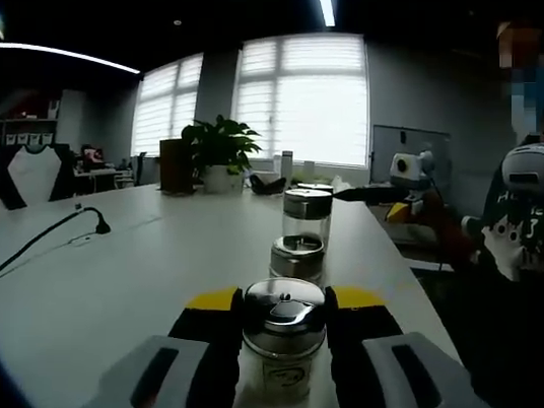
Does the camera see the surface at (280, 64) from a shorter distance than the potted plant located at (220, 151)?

Nope

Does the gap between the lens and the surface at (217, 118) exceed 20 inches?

Yep

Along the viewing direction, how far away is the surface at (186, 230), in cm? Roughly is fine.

44 centimeters

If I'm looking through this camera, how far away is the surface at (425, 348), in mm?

43 millimeters

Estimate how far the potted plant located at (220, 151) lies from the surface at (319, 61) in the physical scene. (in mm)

2077 millimeters

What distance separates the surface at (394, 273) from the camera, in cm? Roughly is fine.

28 centimeters

